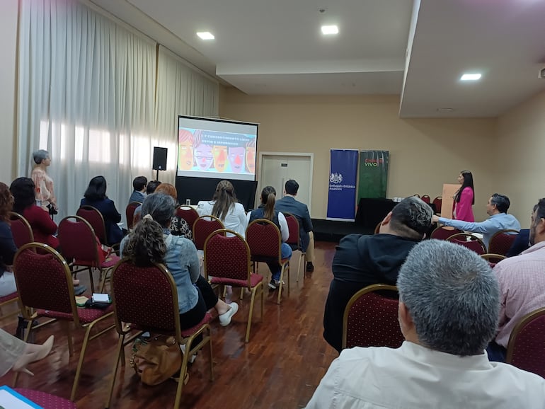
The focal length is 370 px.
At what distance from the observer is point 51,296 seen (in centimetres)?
206

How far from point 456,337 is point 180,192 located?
7709mm

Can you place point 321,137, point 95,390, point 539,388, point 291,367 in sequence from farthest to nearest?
point 321,137 > point 291,367 > point 95,390 > point 539,388

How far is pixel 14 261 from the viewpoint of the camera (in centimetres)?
207

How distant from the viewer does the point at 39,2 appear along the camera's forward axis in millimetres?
5016

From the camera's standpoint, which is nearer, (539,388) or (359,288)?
(539,388)

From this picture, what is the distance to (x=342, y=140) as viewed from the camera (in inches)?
385

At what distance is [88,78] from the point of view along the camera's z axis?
5.95 m

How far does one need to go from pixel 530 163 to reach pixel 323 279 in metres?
4.56

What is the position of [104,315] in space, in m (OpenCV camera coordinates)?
(-1.02, 0.67, 2.24)

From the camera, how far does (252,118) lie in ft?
34.3

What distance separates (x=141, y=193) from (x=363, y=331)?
420cm

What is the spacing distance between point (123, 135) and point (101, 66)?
122 cm

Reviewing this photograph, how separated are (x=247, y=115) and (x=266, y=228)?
24.2ft

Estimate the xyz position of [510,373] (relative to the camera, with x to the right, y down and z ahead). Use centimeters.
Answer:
(48, 34, 75)

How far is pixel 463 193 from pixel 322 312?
321 centimetres

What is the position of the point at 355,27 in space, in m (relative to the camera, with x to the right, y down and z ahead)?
(1.32, -2.81, 5.86)

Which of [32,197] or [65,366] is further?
[32,197]

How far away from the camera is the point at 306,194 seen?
10.2 m

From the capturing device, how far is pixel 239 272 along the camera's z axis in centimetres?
295

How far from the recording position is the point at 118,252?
4781 mm

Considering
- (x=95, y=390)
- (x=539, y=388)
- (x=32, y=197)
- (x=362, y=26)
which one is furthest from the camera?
(x=362, y=26)
